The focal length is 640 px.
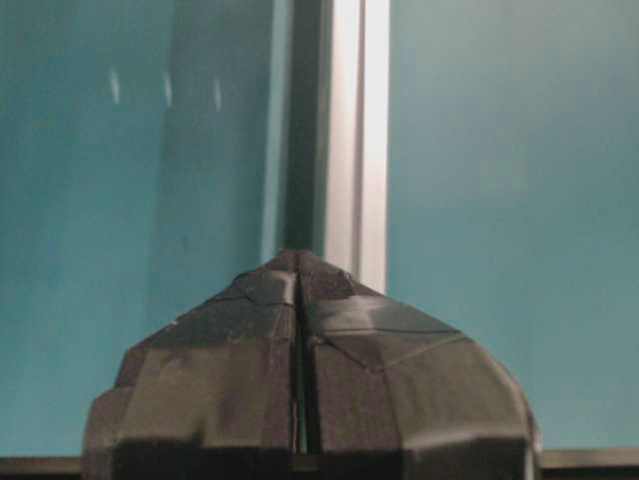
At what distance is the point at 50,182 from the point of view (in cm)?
35.3

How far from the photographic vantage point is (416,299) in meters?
0.37

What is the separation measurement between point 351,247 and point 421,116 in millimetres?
118

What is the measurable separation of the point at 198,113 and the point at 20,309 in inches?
5.75

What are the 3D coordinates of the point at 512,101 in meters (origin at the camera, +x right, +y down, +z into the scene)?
(0.131, -0.086, 0.402)

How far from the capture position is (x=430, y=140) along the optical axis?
39.1cm

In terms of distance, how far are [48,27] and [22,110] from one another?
5.4cm

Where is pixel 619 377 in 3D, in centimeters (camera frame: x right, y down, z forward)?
(18.5, 8.3, 37.3)

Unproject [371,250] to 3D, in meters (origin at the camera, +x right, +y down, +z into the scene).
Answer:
(0.033, 0.007, 0.321)

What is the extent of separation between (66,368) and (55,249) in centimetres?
6.4

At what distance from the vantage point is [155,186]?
1.181 feet

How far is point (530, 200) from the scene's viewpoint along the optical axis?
389 millimetres

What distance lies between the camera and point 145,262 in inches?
13.79

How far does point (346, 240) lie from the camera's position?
32.2cm

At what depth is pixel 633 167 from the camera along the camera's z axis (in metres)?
0.40

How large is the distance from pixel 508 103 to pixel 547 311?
0.13 metres

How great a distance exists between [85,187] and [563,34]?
1.042 feet

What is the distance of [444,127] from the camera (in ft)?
1.29
